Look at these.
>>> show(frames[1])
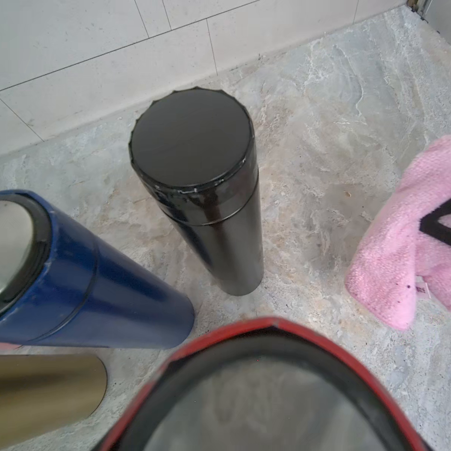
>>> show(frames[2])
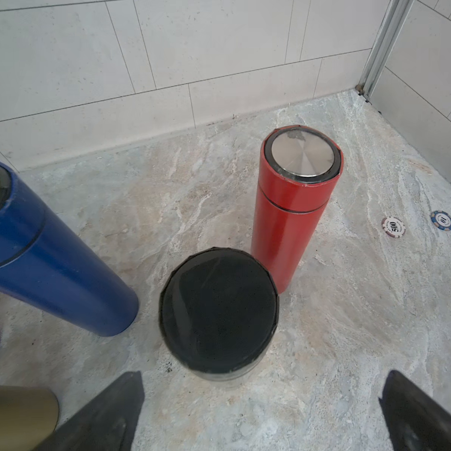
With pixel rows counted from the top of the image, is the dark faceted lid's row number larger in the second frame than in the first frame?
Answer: yes
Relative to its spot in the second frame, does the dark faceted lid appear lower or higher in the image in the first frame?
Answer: higher
